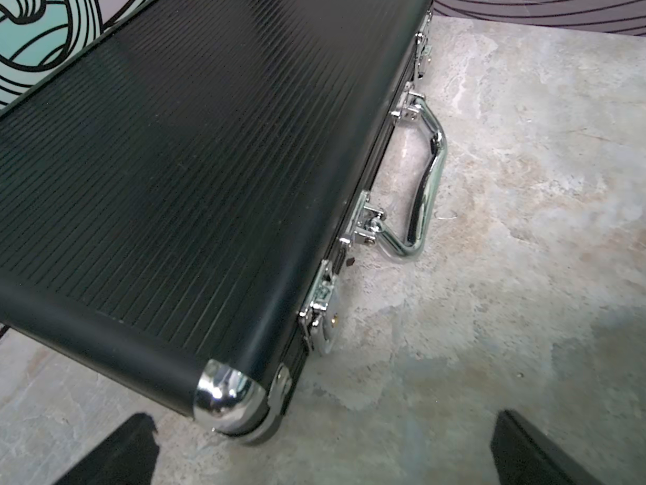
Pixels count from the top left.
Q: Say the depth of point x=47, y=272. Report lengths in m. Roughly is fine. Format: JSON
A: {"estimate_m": 0.13}
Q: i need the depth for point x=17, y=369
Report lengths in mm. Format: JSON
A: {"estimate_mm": 181}
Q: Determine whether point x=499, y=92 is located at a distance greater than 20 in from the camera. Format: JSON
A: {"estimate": false}
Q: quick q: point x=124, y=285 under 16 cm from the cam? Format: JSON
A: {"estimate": true}
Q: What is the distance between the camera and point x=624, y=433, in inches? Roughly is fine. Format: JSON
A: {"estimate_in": 6}
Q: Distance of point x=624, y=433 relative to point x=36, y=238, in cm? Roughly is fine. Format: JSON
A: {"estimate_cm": 24}
